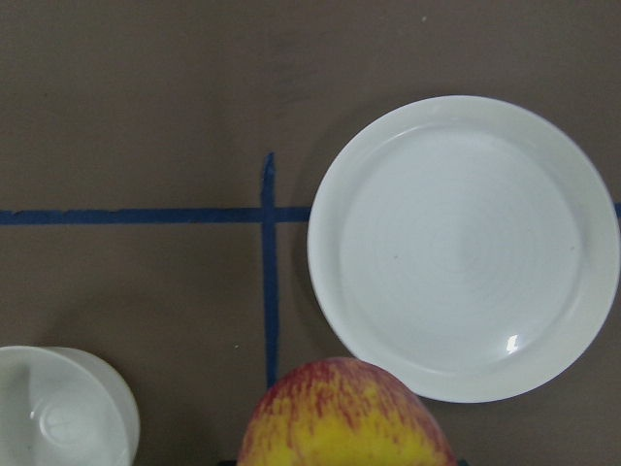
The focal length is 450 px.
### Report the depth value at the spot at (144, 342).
0.297 meters.

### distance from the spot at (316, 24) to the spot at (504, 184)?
0.159 meters.

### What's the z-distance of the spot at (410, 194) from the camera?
0.287 meters.

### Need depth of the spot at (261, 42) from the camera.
0.295 meters.

